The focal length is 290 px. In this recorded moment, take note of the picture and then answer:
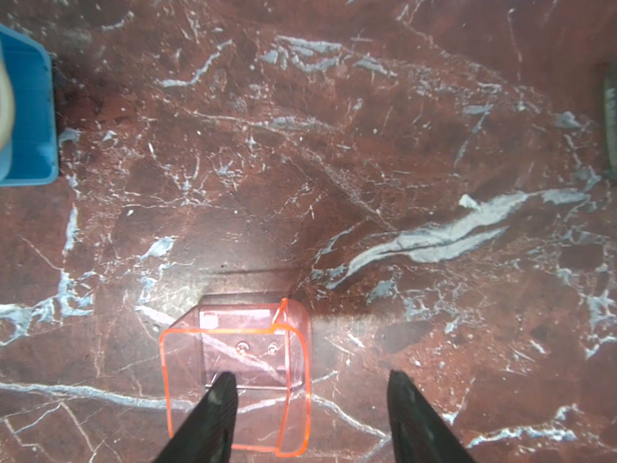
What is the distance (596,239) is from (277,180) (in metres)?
0.157

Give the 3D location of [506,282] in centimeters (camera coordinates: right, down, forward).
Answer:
(9.9, 2.3, 14.2)

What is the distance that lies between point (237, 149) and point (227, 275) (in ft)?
0.190

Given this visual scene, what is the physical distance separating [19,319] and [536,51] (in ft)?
0.915

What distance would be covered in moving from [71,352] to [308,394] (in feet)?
0.417

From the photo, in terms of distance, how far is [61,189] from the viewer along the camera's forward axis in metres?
0.139

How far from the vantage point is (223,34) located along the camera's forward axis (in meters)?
0.126

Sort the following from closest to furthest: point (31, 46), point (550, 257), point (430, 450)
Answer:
point (430, 450) < point (31, 46) < point (550, 257)

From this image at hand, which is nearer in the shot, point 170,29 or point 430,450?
point 430,450

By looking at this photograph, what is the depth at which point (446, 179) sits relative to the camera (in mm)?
134

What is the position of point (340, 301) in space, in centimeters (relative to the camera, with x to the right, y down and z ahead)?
(1.6, 3.3, 14.6)

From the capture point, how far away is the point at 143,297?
147mm

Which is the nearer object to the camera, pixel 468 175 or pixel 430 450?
pixel 430 450

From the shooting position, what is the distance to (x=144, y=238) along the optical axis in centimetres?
14.2

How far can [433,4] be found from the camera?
12.2 centimetres

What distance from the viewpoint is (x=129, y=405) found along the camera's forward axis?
158mm

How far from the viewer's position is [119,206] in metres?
0.140
